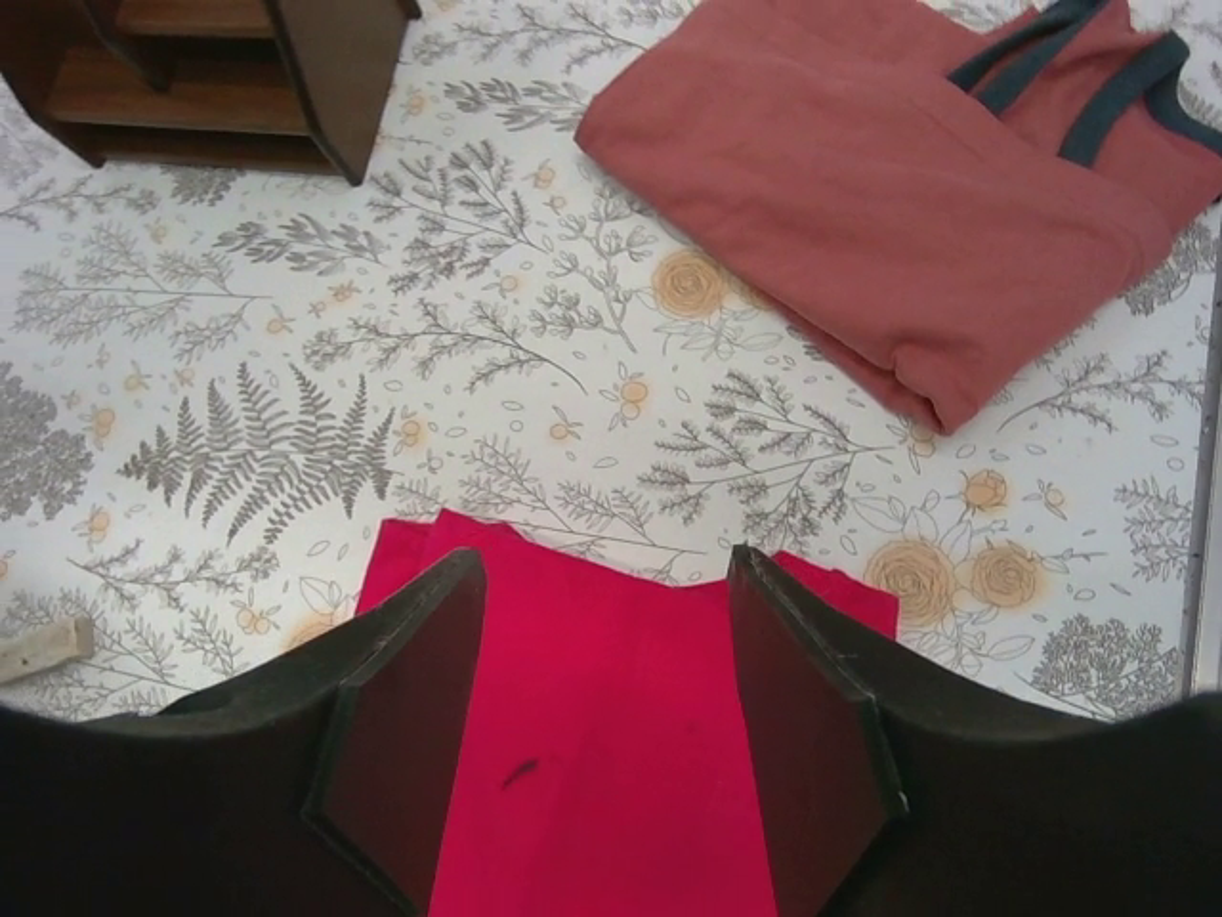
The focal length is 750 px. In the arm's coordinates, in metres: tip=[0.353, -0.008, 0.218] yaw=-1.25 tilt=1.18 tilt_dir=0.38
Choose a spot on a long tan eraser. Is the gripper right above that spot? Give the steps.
Long tan eraser: at (65, 640)
Where the gripper would land: (665, 638)
Offset right in the image ~ -0.299 m
Offset up in the image ~ 0.000 m
Image right, in the arm's axes = (cos(yaw), sin(yaw)) = (cos(-1.25), sin(-1.25)) = (0.315, -0.949)
Image up, in the arm's axes = (-sin(yaw), cos(yaw)) = (0.949, 0.315)
Move = offset right * image right + offset up * image up = -0.299 * (0.315, -0.949) + 0.000 * (0.949, 0.315) = (-0.094, 0.284) m
New position = tip + move = (0.353, -0.008) + (-0.094, 0.284) = (0.259, 0.276) m
Distance to move = sqrt((-0.094)**2 + 0.284**2) = 0.299 m
Lined up (within 0.02 m)? 0.299 >= 0.02, so no
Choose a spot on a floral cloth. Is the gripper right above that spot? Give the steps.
Floral cloth: at (256, 363)
Where the gripper would land: (665, 638)
Offset right in the image ~ -0.224 m
Offset up in the image ~ 0.150 m
Image right, in the arm's axes = (cos(yaw), sin(yaw)) = (cos(-1.25), sin(-1.25)) = (0.315, -0.949)
Image up, in the arm's axes = (-sin(yaw), cos(yaw)) = (0.949, 0.315)
Move = offset right * image right + offset up * image up = -0.224 * (0.315, -0.949) + 0.150 * (0.949, 0.315) = (0.072, 0.260) m
New position = tip + move = (0.353, -0.008) + (0.072, 0.260) = (0.425, 0.252) m
Distance to move = sqrt(0.072**2 + 0.260**2) = 0.270 m
Lined up (within 0.02 m)? 0.270 >= 0.02, so no
